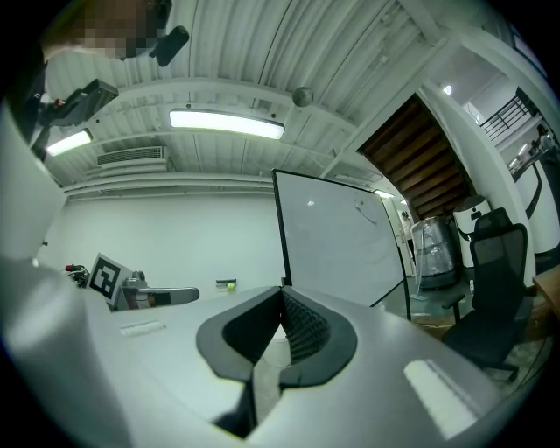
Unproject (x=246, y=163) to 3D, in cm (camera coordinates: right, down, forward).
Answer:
(-58.9, -100.3, 209.3)

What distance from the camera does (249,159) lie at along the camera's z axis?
203.4cm

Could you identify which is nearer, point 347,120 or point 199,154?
point 347,120

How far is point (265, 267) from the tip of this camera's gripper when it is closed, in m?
2.138

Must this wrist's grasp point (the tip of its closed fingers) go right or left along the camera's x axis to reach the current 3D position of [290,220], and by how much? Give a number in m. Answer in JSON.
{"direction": "right", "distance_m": 0.051}

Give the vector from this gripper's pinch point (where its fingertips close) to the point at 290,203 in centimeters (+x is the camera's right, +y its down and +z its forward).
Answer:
(5.9, -15.3, 58.4)

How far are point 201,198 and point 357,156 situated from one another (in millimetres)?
2762

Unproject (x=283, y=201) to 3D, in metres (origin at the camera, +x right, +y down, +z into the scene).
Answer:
(0.010, -0.106, 0.675)

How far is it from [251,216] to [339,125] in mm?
1947

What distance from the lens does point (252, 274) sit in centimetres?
201.6

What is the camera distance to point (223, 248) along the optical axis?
2.029m

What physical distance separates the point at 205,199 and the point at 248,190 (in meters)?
0.811

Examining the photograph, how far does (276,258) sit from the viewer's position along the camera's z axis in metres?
2.219

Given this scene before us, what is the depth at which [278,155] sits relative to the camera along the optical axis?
2.032m

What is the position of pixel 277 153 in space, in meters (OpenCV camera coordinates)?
(-0.053, -1.115, 2.001)

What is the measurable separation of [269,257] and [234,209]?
1.058m

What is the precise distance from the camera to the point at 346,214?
0.838m

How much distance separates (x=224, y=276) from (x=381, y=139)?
315.5 centimetres

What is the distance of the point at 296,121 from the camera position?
147.7cm

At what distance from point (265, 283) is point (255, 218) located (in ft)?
3.764

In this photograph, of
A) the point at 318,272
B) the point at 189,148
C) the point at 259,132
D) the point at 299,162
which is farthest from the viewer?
the point at 299,162

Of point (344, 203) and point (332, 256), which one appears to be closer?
point (332, 256)

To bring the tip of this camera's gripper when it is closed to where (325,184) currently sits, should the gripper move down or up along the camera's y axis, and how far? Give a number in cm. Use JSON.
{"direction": "up", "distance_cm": 31.6}

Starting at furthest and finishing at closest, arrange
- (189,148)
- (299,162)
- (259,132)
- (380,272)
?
1. (299,162)
2. (189,148)
3. (259,132)
4. (380,272)

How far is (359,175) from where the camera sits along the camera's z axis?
244.3 centimetres

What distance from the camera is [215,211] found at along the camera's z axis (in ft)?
7.193
